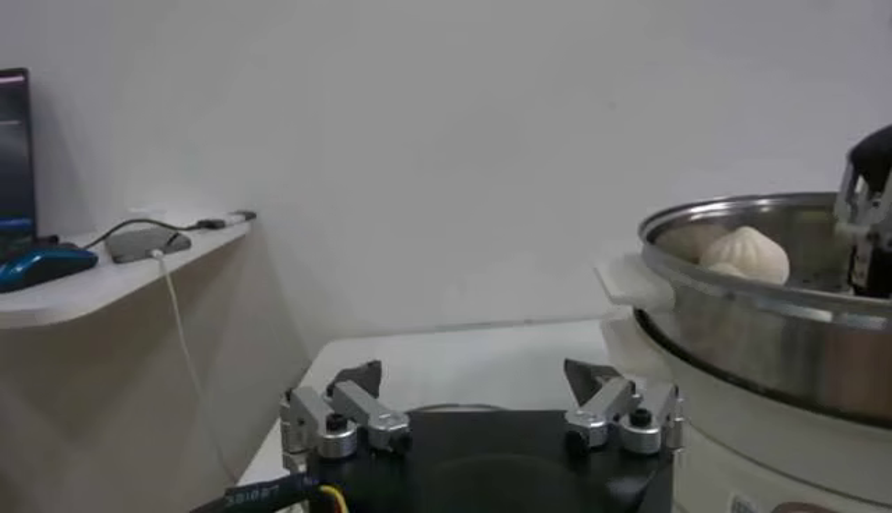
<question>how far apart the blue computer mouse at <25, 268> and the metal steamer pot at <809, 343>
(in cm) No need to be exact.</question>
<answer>66 centimeters</answer>
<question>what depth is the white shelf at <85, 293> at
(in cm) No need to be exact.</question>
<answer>43 centimeters</answer>
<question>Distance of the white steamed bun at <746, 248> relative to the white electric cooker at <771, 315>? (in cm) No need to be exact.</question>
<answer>19 centimeters</answer>
